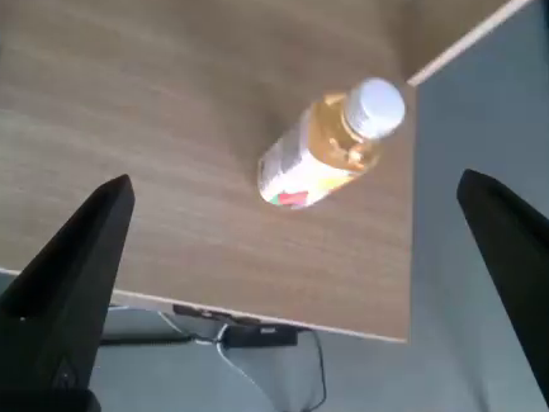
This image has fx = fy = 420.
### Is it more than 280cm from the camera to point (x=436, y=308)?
no

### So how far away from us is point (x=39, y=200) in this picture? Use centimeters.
~34.9cm

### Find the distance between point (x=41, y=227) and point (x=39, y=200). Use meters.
~0.023m

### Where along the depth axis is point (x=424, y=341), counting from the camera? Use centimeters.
~129.7cm

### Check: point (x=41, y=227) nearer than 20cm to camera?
no

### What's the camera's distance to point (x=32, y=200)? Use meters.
~0.346m

